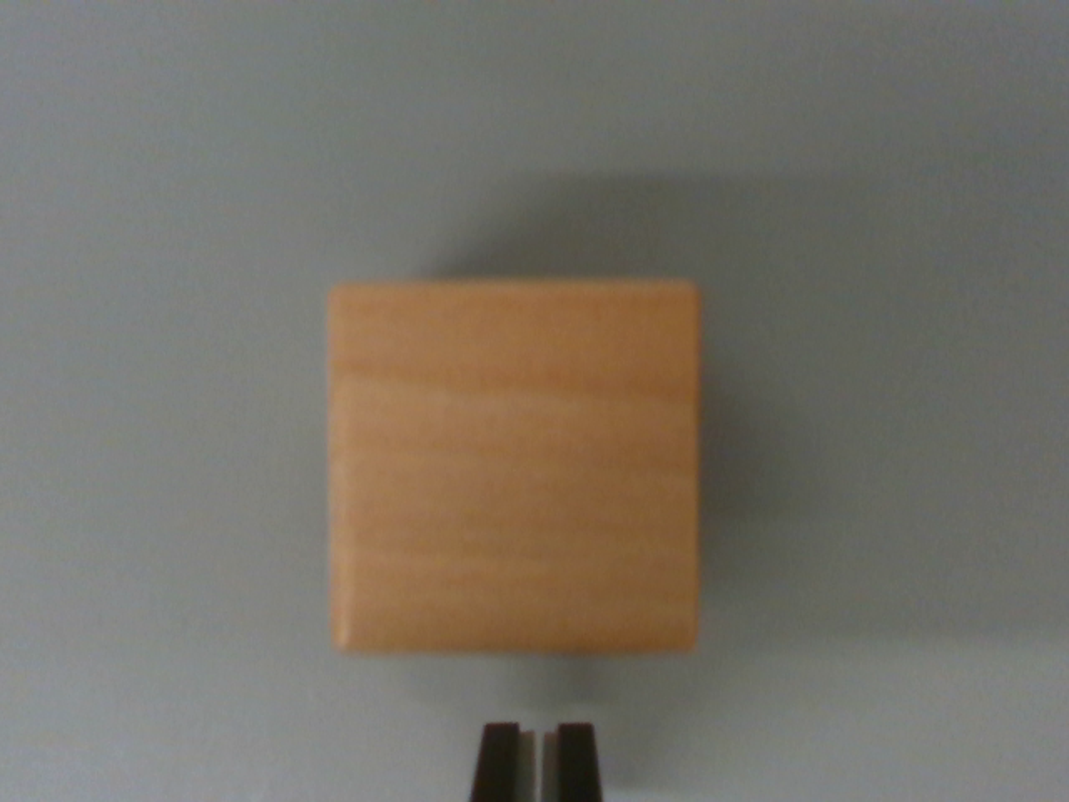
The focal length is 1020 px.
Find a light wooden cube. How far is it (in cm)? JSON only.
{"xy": [513, 418], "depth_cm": 12.0}
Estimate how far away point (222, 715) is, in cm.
16.4
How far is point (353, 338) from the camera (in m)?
0.12
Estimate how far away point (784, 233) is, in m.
0.16
